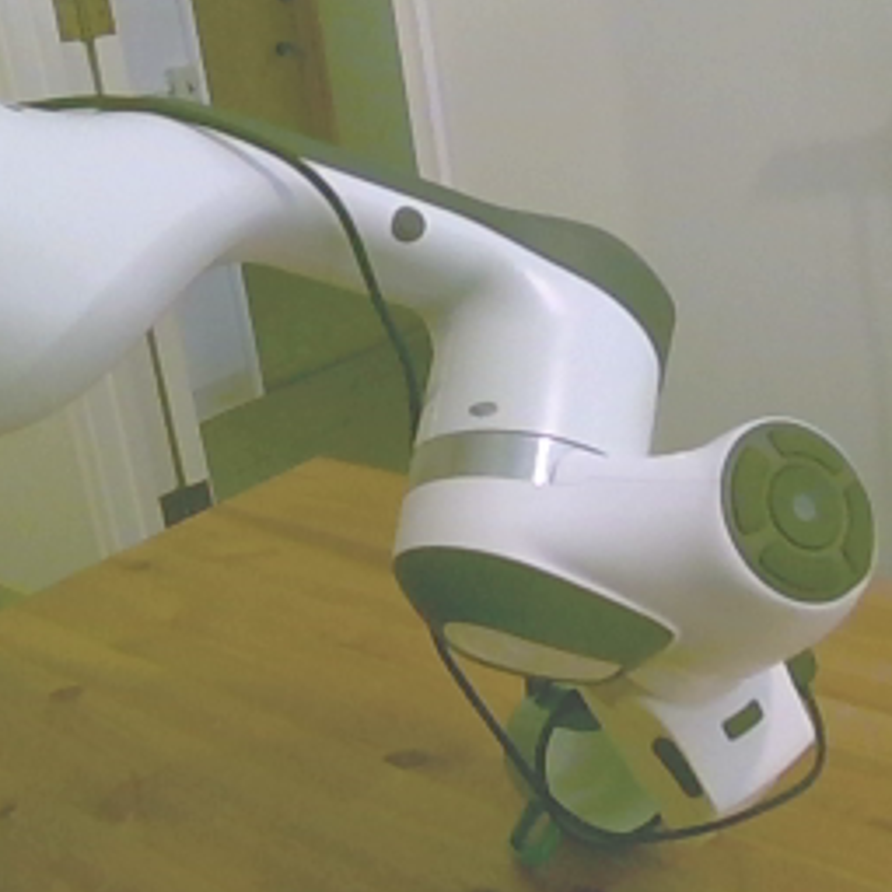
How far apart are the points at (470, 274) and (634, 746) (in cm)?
27.2
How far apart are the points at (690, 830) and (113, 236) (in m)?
0.411
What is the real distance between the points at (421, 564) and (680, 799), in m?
0.230
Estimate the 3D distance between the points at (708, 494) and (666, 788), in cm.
24.0
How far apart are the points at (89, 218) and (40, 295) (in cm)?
3.0
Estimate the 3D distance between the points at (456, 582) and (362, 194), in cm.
14.7
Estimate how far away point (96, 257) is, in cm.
41.7
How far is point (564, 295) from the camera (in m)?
0.545
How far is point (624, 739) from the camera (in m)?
0.679
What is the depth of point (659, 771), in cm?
66.0
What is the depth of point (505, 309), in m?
0.544
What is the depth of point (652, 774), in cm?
66.8
